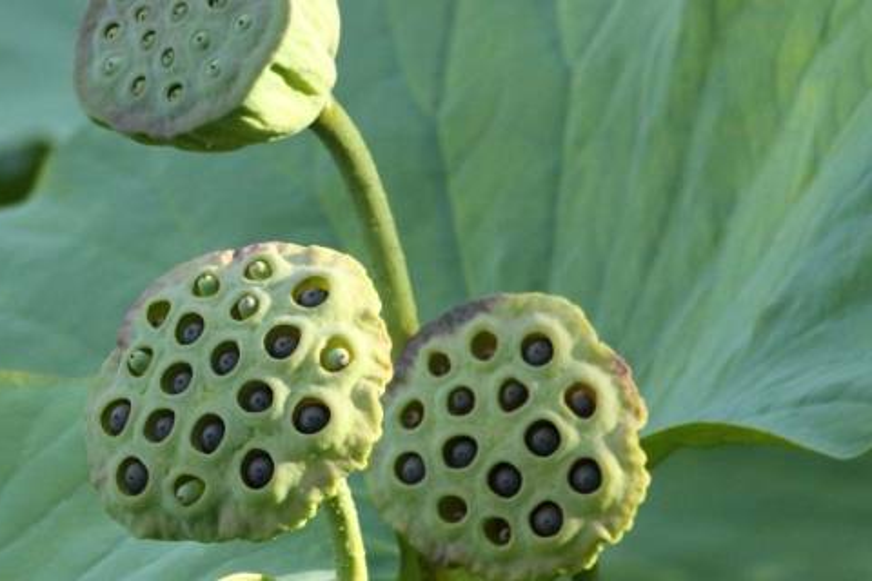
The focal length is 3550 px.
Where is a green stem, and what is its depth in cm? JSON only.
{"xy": [371, 218], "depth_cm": 109.9}
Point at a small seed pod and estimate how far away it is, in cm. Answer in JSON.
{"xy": [238, 396], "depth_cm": 99.8}
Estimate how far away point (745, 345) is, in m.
1.21
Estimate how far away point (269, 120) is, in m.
1.04
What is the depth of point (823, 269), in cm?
119.9
